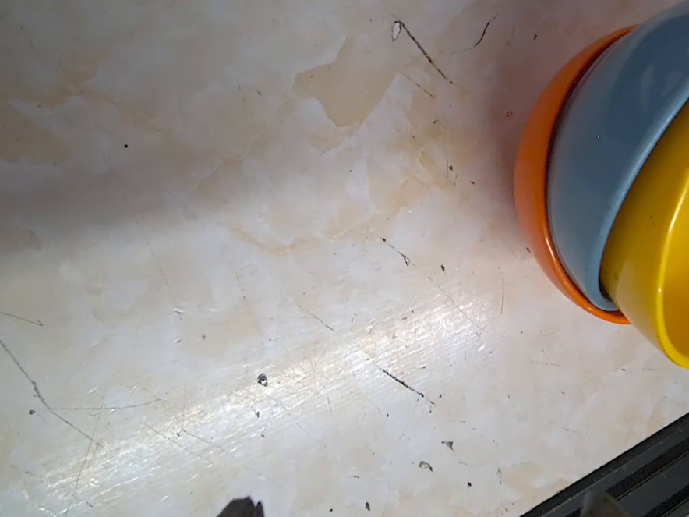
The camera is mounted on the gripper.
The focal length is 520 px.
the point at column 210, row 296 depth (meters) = 0.208
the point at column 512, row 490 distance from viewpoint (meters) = 0.269
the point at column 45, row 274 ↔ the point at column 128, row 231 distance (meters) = 0.028
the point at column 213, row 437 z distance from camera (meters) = 0.217
